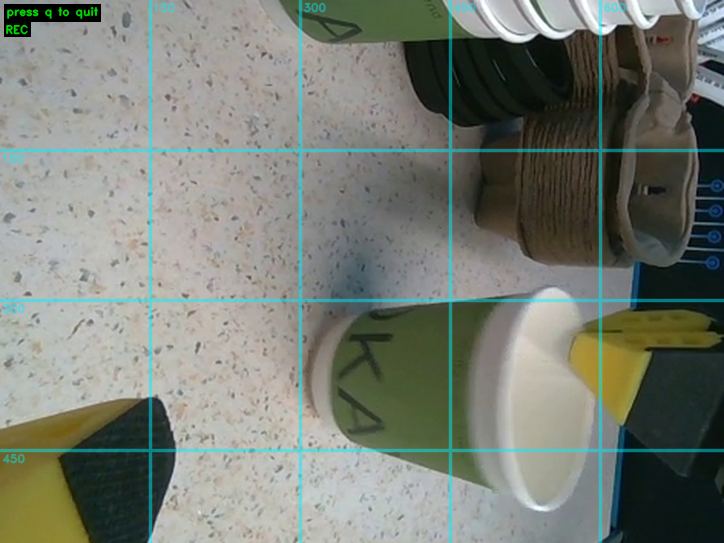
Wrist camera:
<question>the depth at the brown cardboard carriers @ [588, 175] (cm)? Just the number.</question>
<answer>35.9</answer>
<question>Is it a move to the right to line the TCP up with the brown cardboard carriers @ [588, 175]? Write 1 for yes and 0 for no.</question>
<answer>1</answer>
